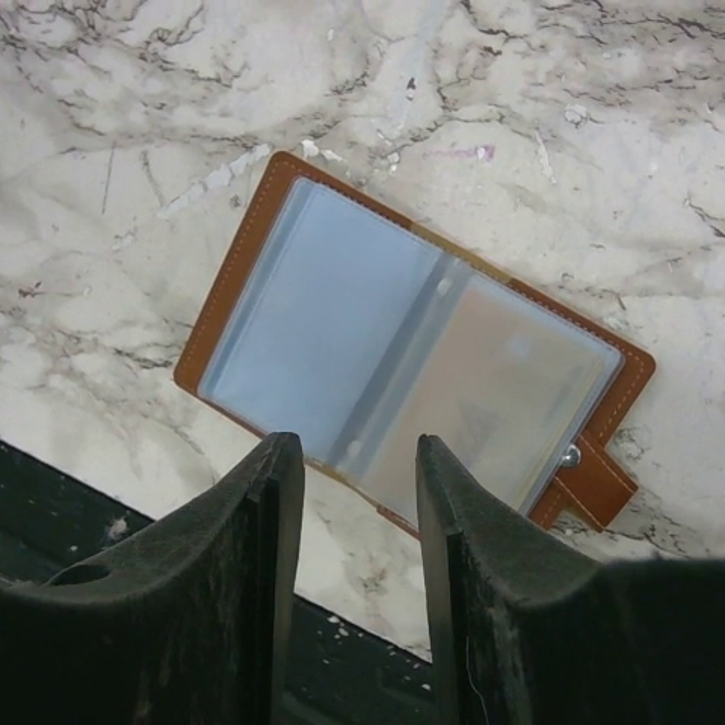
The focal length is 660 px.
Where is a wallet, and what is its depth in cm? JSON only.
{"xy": [373, 340], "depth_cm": 24.6}
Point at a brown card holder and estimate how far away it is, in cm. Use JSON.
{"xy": [591, 487], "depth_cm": 22.6}
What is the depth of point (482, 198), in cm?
24.1
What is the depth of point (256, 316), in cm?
25.3
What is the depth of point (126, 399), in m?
0.296
